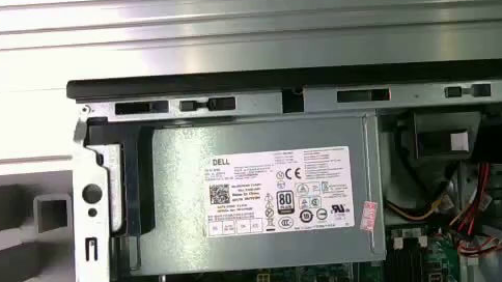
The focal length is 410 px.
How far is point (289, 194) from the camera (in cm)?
21.5
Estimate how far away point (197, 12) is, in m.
0.379
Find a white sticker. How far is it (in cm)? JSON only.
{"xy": [272, 191], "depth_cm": 21.5}
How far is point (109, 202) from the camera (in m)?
0.199
